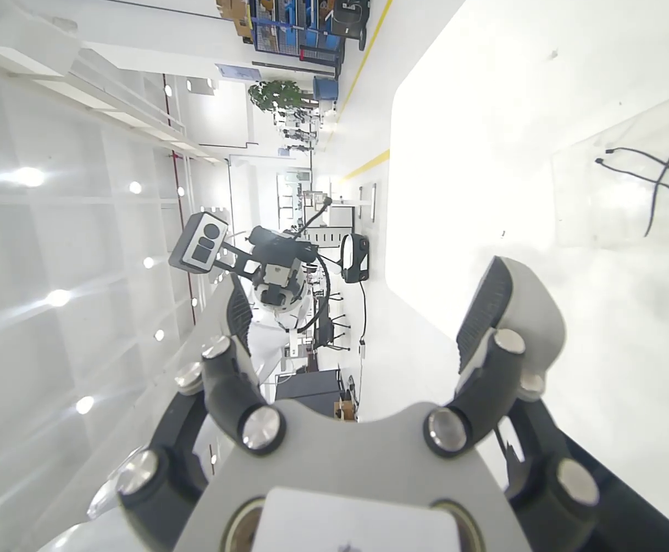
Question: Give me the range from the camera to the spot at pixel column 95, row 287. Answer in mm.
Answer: The camera is 4624 millimeters from the spot at pixel column 95, row 287.

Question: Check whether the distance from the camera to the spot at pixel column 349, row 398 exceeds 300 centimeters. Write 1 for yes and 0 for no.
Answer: 1

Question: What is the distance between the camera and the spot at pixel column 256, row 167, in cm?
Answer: Estimated at 652.8 centimeters.

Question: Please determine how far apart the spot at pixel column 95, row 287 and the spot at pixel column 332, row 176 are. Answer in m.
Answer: Around 4.703 meters.

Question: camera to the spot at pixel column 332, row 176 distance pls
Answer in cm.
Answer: Depth: 535.2 centimeters.

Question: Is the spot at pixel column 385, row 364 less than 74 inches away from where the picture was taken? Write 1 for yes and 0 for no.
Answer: 0

